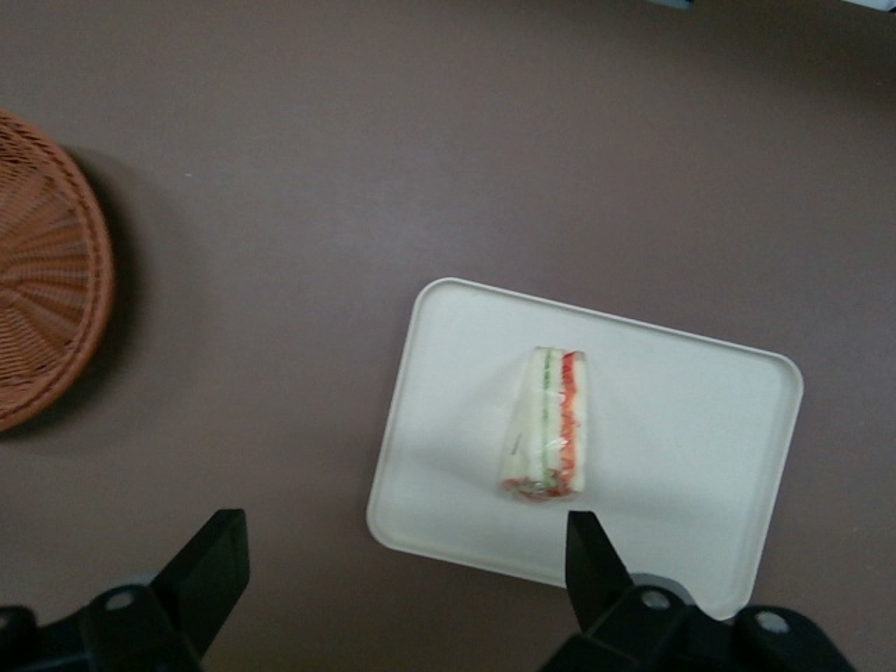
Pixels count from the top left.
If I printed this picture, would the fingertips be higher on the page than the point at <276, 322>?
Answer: No.
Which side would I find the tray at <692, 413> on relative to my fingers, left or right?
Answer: Right, that's it.
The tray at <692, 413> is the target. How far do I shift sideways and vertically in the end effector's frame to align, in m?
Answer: Move 0.246 m right and 0.074 m down.
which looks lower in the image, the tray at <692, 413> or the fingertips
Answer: In the image, the fingertips appear lower than the tray at <692, 413>.
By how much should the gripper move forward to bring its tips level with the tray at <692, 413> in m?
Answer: Around 0.349 m forward.
